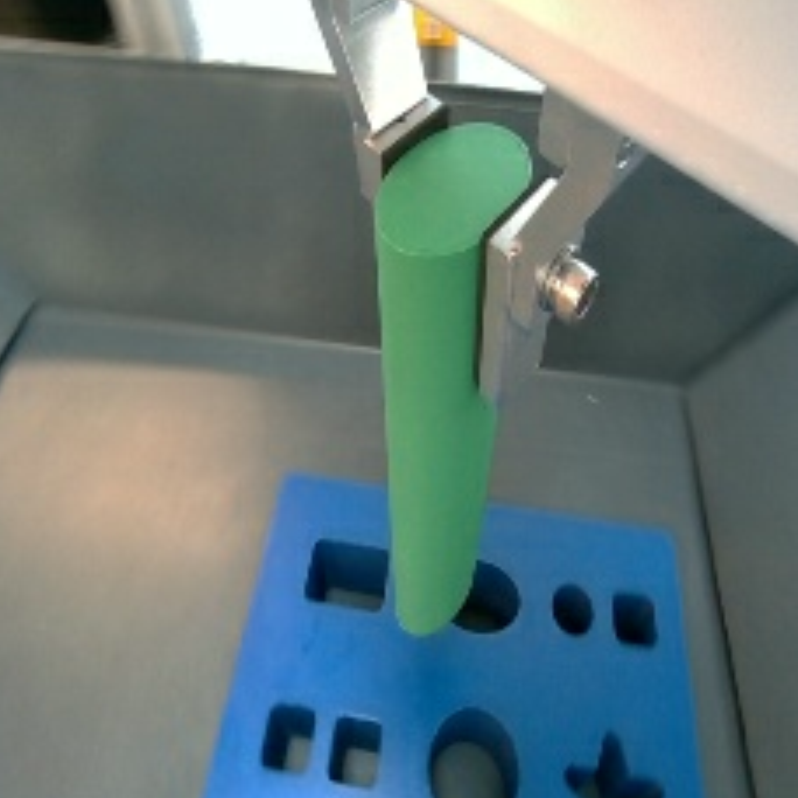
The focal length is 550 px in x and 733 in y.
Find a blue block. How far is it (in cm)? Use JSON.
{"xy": [337, 719], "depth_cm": 26.4}
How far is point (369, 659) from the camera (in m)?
0.277
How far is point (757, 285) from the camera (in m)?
0.378
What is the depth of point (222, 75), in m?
0.335
